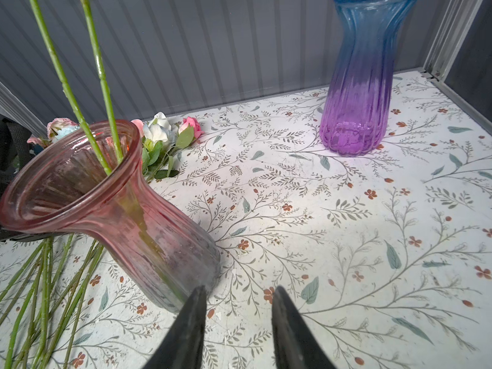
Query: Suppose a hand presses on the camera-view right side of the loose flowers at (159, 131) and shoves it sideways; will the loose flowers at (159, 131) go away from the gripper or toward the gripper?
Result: Away from the gripper.
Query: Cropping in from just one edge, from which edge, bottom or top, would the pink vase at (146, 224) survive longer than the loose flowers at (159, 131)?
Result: Top.
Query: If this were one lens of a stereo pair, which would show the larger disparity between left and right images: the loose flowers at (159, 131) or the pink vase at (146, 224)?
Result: The pink vase.
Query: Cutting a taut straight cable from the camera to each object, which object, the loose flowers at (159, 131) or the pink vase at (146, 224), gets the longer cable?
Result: The loose flowers.
